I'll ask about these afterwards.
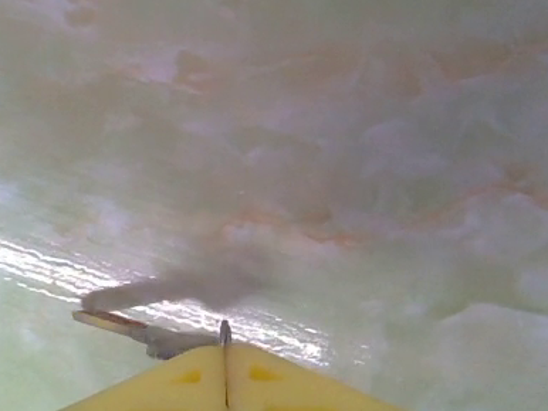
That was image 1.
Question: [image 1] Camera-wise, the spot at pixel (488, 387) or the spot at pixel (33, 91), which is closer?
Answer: the spot at pixel (33, 91)

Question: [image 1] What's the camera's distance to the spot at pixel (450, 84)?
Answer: about 129 mm

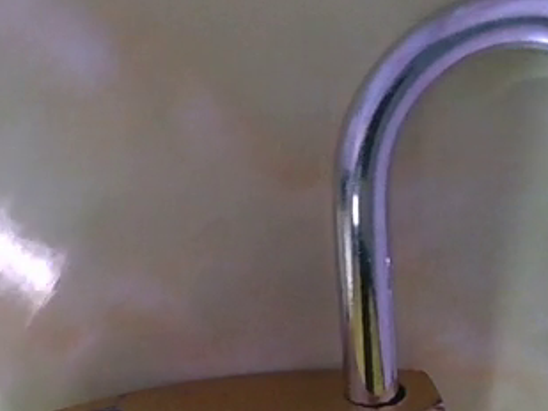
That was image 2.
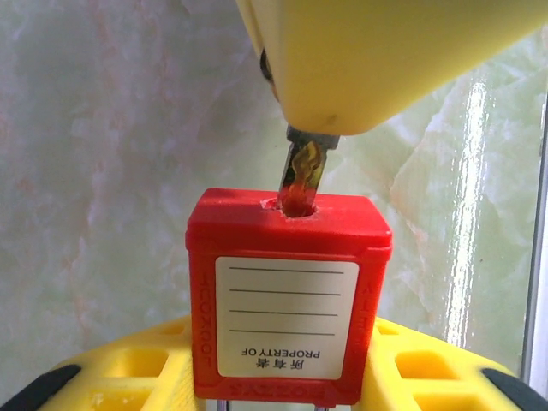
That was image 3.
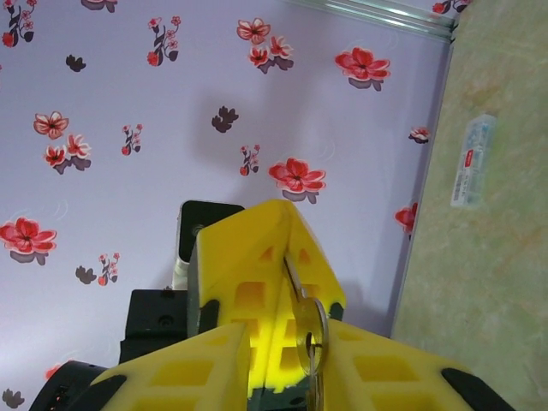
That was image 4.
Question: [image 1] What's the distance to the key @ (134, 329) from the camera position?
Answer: about 145 mm

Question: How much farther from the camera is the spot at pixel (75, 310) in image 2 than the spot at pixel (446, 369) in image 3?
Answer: 22 mm

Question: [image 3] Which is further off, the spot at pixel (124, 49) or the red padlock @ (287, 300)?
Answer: the spot at pixel (124, 49)

